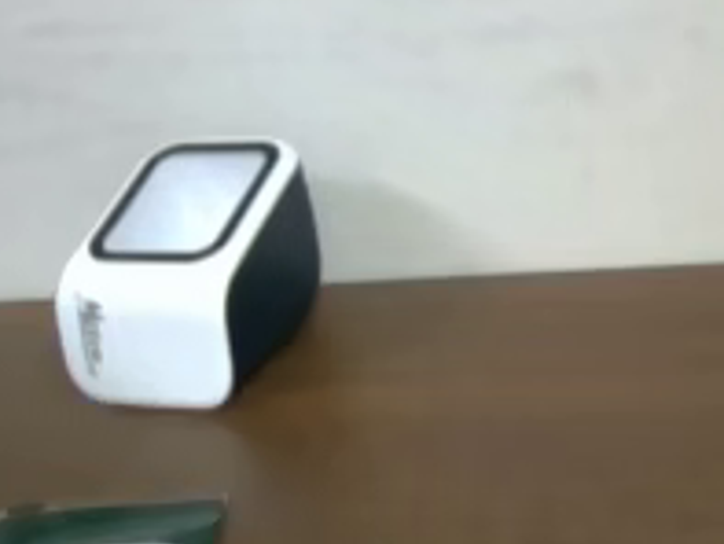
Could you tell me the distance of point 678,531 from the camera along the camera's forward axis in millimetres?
400

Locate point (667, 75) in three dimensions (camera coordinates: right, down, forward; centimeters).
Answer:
(15.0, -9.5, 57.8)

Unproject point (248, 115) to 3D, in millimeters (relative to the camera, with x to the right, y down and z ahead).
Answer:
(-55, -79, 647)

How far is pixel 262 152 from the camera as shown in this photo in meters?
0.604

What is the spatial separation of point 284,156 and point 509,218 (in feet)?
0.397

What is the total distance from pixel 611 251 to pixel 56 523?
0.307 meters

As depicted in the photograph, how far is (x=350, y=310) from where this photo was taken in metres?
0.633

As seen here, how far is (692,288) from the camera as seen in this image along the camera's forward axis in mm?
583

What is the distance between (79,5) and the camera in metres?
0.648

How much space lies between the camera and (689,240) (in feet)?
1.994

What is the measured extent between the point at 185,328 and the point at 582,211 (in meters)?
0.213

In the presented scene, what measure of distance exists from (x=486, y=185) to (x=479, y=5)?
0.091 meters

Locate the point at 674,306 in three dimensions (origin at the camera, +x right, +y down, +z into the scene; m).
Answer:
(0.153, 0.016, 0.569)

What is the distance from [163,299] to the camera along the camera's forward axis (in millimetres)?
542

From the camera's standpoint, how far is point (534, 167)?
0.616m

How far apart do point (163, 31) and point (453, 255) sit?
18.4cm

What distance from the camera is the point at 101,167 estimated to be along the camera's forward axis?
0.682 metres
